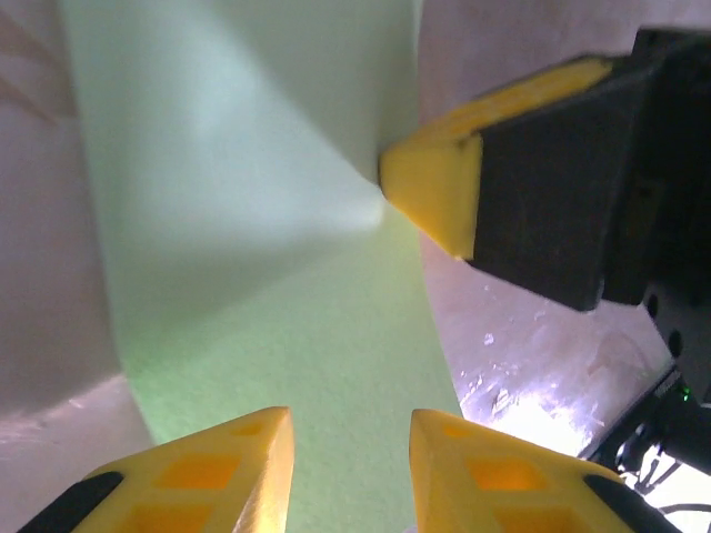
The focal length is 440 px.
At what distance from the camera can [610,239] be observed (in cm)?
10.4

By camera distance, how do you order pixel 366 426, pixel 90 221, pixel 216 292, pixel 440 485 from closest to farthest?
pixel 440 485, pixel 90 221, pixel 216 292, pixel 366 426

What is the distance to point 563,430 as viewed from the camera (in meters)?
0.276

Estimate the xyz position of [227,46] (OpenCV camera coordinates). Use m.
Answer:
(-0.028, -0.052, 0.101)

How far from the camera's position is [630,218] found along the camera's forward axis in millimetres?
105

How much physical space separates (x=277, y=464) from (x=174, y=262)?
56 mm

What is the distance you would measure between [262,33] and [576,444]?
0.312 m

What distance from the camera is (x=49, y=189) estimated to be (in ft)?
0.289

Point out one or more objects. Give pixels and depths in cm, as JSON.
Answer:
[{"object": "paper", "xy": [256, 255], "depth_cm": 11.9}]

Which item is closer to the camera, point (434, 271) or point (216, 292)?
point (216, 292)

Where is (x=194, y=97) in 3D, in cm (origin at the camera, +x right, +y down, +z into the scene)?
(-3.5, -4.0, 10.0)

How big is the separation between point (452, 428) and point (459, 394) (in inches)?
4.79

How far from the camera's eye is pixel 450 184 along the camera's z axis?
0.360 ft

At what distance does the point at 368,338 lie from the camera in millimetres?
151

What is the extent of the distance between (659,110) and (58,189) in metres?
0.129

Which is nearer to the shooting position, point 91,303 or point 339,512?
point 91,303

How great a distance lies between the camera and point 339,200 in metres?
0.131

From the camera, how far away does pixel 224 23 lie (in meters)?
0.099
